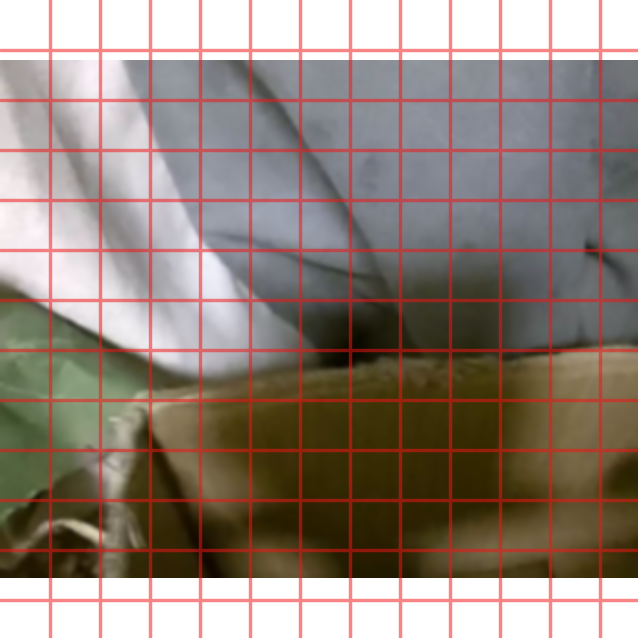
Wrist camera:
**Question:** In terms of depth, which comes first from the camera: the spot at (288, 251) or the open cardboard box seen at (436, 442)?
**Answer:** The open cardboard box seen at (436, 442).

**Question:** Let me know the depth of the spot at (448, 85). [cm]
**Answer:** 13.3 cm.

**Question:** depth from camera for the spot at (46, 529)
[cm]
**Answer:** 27.9 cm.

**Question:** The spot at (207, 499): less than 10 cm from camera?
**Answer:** No.

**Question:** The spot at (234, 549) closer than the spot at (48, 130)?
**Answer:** No.

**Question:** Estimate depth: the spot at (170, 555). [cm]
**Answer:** 16.6 cm.

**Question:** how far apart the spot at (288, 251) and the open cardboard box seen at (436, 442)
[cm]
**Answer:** 11.4 cm.

